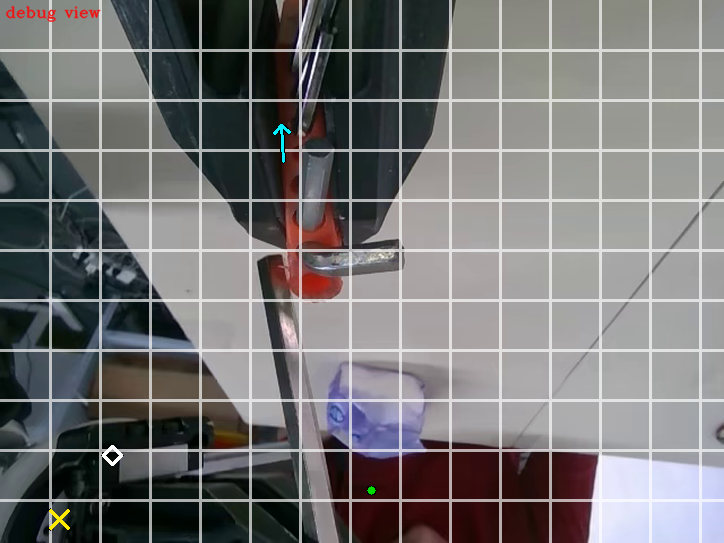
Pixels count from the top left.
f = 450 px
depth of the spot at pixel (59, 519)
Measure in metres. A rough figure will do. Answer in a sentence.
Measured from the camera, the spot at pixel (59, 519) is 0.13 m away.
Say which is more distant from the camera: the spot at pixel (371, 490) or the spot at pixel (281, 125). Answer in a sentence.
From the camera's viewpoint, the farther of the spot at pixel (371, 490) and the spot at pixel (281, 125) is the spot at pixel (371, 490).
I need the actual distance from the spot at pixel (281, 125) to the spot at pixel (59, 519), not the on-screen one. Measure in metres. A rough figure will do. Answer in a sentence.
The Euclidean distance from the spot at pixel (281, 125) to the spot at pixel (59, 519) measures 0.14 m.
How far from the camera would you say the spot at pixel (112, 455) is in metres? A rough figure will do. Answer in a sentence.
Along the camera's viewing axis, the spot at pixel (112, 455) is 0.14 m out.
